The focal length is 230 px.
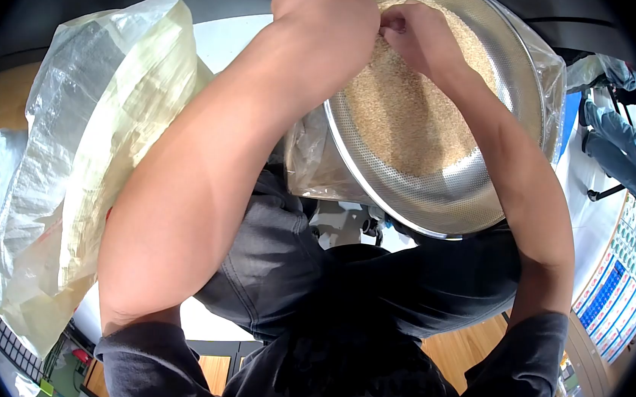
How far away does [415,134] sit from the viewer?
0.30 m

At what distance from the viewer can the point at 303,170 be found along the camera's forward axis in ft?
1.01

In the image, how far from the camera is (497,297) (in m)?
0.21

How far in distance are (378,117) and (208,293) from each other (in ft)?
0.99

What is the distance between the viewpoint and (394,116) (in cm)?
29.4

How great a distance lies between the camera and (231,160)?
0.362 feet

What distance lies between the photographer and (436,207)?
0.31 m

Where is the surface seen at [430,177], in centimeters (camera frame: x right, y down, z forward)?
(17.3, -3.3, 32.7)

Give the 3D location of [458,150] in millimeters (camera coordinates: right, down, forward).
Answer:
(226, -79, 318)

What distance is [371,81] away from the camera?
0.28 metres

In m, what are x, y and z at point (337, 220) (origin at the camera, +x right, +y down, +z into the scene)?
(0.060, 0.067, 0.718)

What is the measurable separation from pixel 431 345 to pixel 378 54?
106.3 cm

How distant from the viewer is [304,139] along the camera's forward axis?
29.8cm

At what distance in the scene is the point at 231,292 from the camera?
0.22 meters

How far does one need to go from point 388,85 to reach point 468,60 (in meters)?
0.17

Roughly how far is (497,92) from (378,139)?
0.865ft
